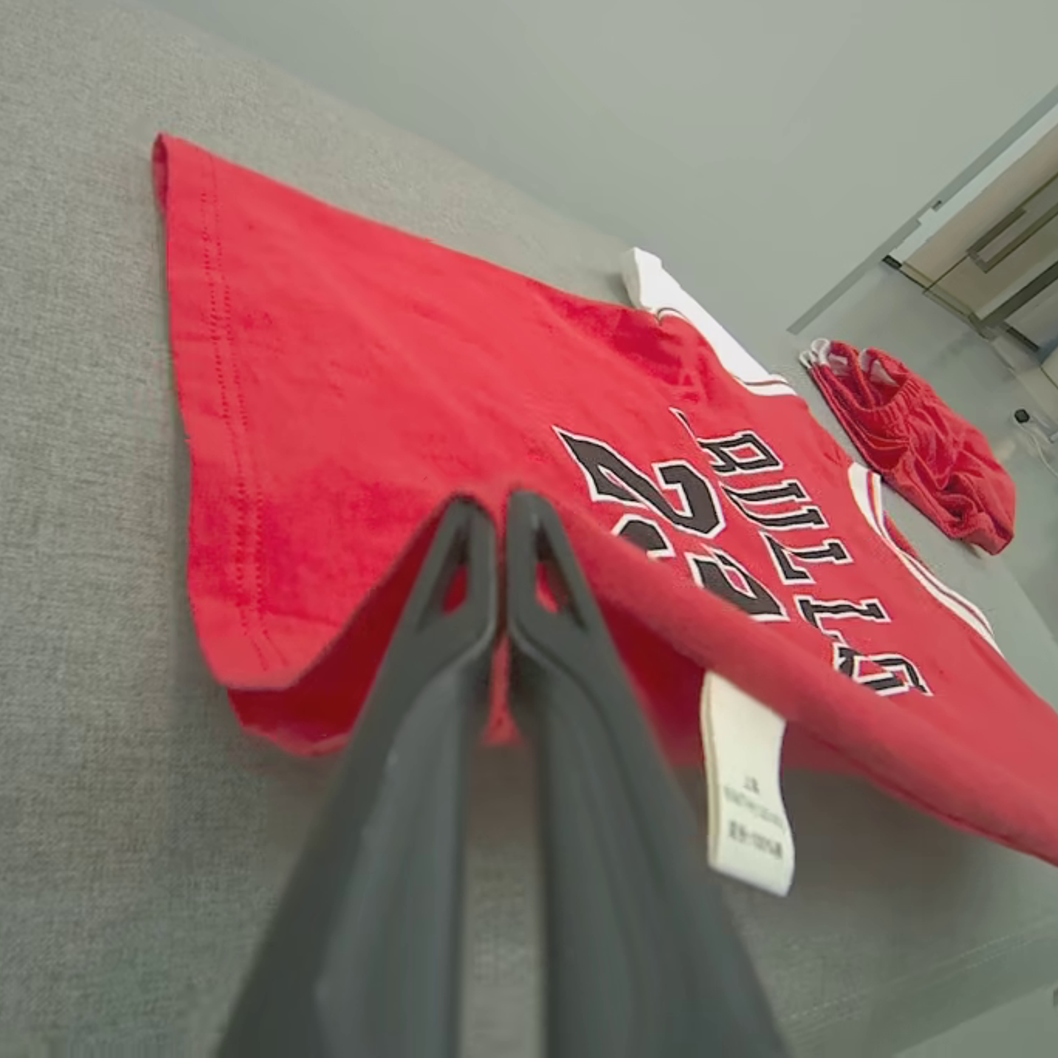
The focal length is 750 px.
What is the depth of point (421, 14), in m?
0.648
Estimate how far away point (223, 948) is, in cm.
15.9
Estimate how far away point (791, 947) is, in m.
0.257
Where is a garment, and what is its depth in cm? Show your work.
Pixel: (918, 441)
Endpoints: (812, 343), (1012, 530)
Size in the image = √((1012 − 812)² + (530 − 343)²) = 274 px
Physical size ≈ 19.3 cm
Depth = focal length × physical size / size in the image = 750 × 19.3 / 274 = 52.8 cm
